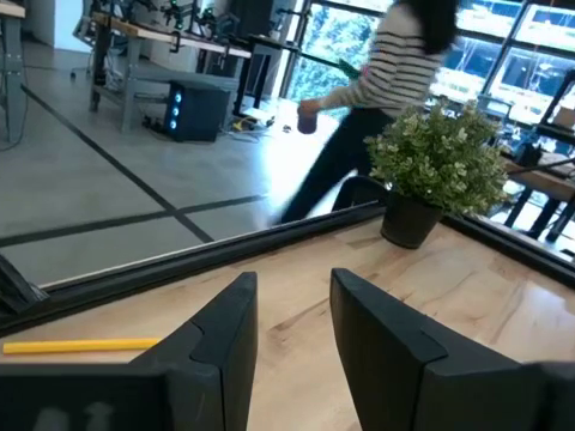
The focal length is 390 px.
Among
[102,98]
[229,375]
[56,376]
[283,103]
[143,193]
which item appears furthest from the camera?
[283,103]

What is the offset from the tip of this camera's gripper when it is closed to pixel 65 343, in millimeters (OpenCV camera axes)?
(-160, 71, 153)

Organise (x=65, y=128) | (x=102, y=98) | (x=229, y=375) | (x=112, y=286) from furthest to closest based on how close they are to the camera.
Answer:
(x=102, y=98) → (x=65, y=128) → (x=112, y=286) → (x=229, y=375)

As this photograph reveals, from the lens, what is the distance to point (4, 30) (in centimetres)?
204.0

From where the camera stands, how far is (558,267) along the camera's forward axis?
0.689 meters

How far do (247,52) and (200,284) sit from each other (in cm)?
347.9

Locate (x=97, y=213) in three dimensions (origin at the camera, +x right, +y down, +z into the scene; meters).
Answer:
(-0.981, -0.009, 1.928)

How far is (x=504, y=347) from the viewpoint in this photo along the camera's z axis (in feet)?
1.465

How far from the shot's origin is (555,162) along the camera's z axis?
1924mm

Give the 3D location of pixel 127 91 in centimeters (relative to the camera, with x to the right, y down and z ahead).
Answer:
(-126.0, -97.5, 296.4)

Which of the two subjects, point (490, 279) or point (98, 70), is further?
point (98, 70)

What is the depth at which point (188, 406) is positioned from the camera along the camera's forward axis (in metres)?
0.041

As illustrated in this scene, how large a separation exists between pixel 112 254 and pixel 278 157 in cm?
226.6

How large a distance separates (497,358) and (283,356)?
0.285 m

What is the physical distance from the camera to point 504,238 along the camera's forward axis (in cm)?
75.3

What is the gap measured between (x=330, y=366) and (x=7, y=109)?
271.1 centimetres

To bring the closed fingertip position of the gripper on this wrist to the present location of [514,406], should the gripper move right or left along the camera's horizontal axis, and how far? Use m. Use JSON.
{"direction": "right", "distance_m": 0.022}

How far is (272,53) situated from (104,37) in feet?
5.362

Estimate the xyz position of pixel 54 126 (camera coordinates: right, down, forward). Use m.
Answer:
(-1.755, -0.673, 2.783)

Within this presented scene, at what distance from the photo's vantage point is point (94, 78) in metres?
3.243

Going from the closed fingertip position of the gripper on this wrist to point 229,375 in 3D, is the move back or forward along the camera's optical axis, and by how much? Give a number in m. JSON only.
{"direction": "back", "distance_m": 0.048}

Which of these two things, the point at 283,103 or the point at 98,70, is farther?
the point at 283,103

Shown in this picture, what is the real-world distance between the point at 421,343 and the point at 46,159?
2.709 meters

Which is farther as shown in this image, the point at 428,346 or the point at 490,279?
the point at 490,279

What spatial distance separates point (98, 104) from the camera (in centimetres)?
355.4

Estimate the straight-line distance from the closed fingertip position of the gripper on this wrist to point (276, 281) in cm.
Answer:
31.7

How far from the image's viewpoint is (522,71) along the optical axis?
3.766 m
